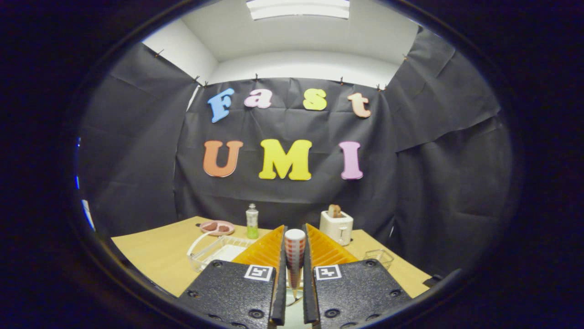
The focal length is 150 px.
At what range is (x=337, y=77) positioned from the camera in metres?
1.185

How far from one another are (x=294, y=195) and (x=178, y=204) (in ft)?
3.038

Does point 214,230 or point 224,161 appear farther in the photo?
point 224,161

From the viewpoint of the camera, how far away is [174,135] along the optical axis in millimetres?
838

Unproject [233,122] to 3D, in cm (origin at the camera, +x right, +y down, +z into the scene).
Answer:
(-47.7, -40.0, 100.5)

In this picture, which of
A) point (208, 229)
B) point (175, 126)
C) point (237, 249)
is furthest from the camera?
point (175, 126)

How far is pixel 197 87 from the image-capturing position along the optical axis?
1.004 m

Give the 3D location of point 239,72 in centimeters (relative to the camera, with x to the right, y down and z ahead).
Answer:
(-61.3, -119.2, 116.8)

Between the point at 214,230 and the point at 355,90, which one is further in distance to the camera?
the point at 355,90

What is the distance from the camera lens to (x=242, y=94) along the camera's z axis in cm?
106.0

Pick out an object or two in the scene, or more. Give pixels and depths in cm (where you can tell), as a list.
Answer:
- white toaster (336,227): 58.6 cm
- spoon (294,256)
- pink dish (220,229): 64.4 cm
- table (155,256)
- clear dish rack (205,251)
- small clear basket (379,257)

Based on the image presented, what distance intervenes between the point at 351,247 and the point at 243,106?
4.253ft

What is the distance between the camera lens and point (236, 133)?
39.05 inches

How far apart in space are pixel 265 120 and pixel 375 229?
49.29 inches

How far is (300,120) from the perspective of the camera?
105.2cm

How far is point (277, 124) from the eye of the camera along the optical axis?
1.029 metres

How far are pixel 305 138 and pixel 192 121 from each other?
3.148 ft

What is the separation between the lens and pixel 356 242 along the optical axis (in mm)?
593
